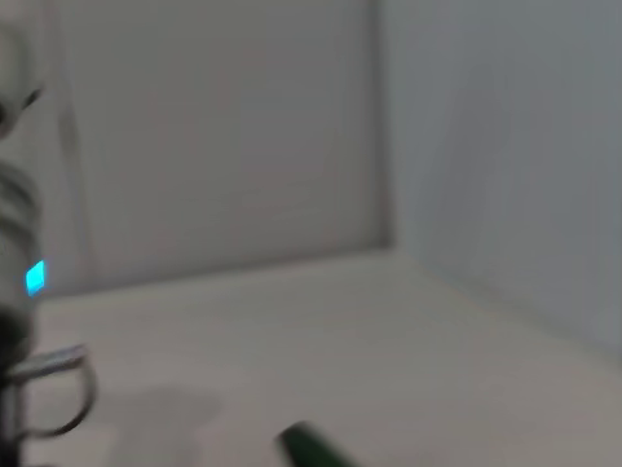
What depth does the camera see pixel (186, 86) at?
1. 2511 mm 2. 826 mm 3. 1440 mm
2. 826 mm
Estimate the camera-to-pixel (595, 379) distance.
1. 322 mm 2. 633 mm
2. 633 mm
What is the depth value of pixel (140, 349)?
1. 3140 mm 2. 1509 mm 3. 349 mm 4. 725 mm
4. 725 mm
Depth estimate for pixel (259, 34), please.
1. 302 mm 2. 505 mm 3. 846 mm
3. 846 mm
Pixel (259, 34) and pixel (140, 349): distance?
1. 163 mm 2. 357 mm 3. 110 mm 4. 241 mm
2. 357 mm
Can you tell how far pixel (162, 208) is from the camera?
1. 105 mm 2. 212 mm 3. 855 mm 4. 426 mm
3. 855 mm
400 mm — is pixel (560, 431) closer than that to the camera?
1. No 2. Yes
1. No
